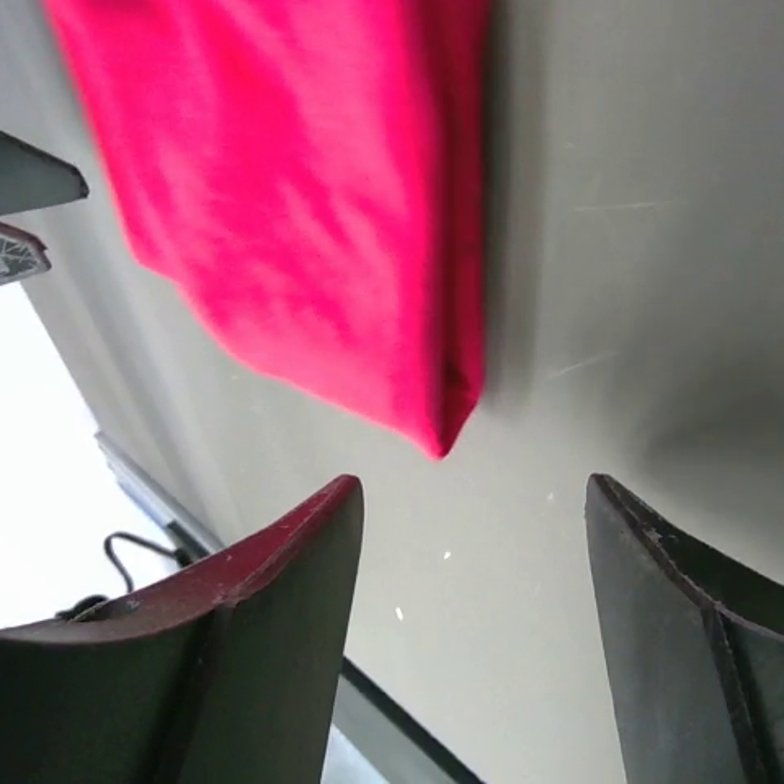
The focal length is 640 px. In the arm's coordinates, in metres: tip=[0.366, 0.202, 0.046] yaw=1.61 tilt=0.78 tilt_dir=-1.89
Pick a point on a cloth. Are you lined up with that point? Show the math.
Cloth: pixel (291, 146)
Spot straight below the gripper: (550, 428)
Error right in the picture ≈ -0.062 m
Error up in the picture ≈ 0.064 m
Picture right, in the arm's axes = (cos(yaw), sin(yaw)) = (cos(1.61), sin(1.61)) = (-0.039, 0.999)
Picture up, in the arm's axes = (-sin(yaw), cos(yaw)) = (-0.999, -0.039)
Move = error right · picture right + error up · picture up = -0.062 · (-0.039, 0.999) + 0.064 · (-0.999, -0.039) = (-0.062, -0.064) m
New position = tip + move = (0.366, 0.202) + (-0.062, -0.064) = (0.304, 0.138) m
Distance to move = √((-0.062)² + (-0.064)²) = 0.089 m
Lined up (within 0.02 m)? 0.089 ≥ 0.02, so no
